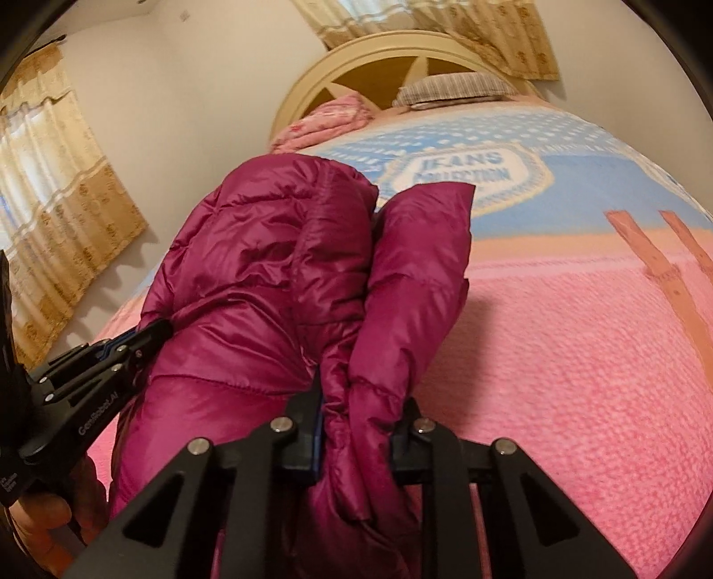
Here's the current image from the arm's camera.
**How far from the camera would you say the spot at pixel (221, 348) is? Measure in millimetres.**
~114mm

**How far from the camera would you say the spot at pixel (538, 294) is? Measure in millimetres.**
~191mm

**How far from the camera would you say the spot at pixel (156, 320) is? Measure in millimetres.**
~146mm

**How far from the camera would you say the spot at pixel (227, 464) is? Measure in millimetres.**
~61mm

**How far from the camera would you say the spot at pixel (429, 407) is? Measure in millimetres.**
~166mm

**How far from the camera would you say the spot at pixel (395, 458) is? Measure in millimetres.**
~68mm

